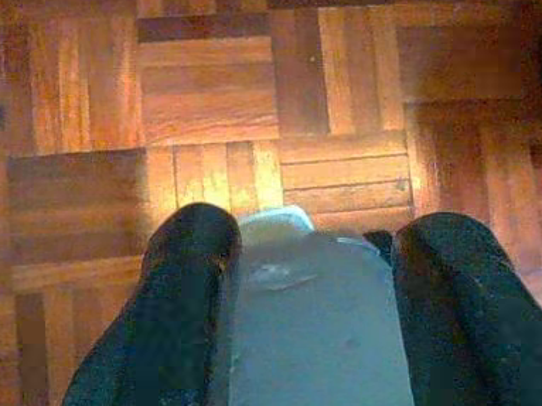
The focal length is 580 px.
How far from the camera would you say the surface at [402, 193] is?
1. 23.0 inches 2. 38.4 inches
1

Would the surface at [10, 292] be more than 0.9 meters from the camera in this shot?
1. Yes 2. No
2

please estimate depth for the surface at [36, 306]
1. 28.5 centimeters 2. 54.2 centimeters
2

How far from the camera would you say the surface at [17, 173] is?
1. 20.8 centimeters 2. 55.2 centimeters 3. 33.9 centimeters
2

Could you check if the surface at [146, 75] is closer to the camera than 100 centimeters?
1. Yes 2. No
1

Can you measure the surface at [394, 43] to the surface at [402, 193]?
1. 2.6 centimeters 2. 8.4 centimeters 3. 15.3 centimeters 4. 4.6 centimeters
3

